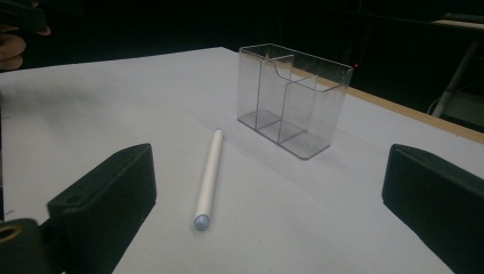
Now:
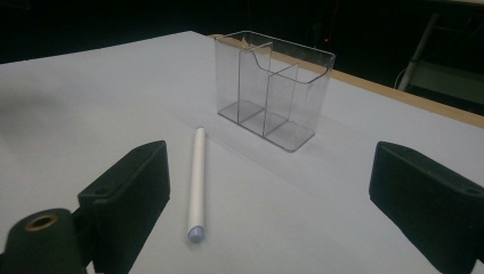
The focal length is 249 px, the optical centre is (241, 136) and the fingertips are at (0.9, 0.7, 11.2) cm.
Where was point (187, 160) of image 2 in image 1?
[202, 158]
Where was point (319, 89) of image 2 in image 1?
[335, 100]
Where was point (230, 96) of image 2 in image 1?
[249, 103]
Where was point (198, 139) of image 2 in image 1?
[215, 140]
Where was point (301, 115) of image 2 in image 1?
[316, 126]
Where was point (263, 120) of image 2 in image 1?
[279, 128]
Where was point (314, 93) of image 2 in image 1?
[329, 102]
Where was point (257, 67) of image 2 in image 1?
[276, 76]
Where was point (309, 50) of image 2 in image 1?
[328, 63]
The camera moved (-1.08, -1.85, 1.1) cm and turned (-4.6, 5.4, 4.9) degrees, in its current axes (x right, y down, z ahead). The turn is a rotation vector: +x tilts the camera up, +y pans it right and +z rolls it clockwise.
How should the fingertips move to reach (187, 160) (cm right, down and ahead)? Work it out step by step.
Same point in image 1: (202, 158)
Lens distortion: small
Without the rotation = (202, 158) rotated by (4.6, -5.4, -4.9) degrees = (179, 142)
Shift in y = 142 - 160 = -18 px
Pixels from centre = 142 - 136 = 6 px
Depth = (focal length · move down - pixels from centre · move ahead) / shift = (249 · (-1.85) - 6 · 1.1) / (-18) = (-460.65 - 6.6) / (-18) = -467.25 / (-18) = 26.0 cm
Right of the camera = (x - centre x) · depth / focal length = (187 - 241) · 26.0 / 249 = -5.6 cm
Down from the camera = (y - centre y) · depth / focal length = (160 - 136) · 26.0 / 249 = 2.5 cm
Offset = (right, down, depth) - fingertips = (-5.6, 2.5, 26.0) - (0.9, 0.7, 11.2) = (-6.5, 1.8, 14.8) cm
Between the fingers? no
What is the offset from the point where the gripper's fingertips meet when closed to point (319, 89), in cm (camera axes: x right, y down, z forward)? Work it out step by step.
Same point in image 1: (335, 100)
Lens distortion: small
Without the rotation = (335, 100) rotated by (4.6, -5.4, -4.9) degrees = (306, 74)
Shift in y = 74 - 89 = -15 px
Pixels from centre = 74 - 136 = -62 px
Depth = (focal length · move down - pixels from centre · move ahead) / shift = (249 · (-1.85) - (-62) · 1.1) / (-15) = (-460.65 - (-68.2)) / (-15) = -392.45 / (-15) = 26.2 cm
Right of the camera = (x - centre x) · depth / focal length = (319 - 241) · 26.2 / 249 = 8.2 cm
Down from the camera = (y - centre y) · depth / focal length = (89 - 136) · 26.2 / 249 = -4.9 cm
Offset = (right, down, depth) - fingertips = (8.2, -4.9, 26.2) - (0.9, 0.7, 11.2) = (7.3, -5.6, 15.0) cm
Between the fingers? no
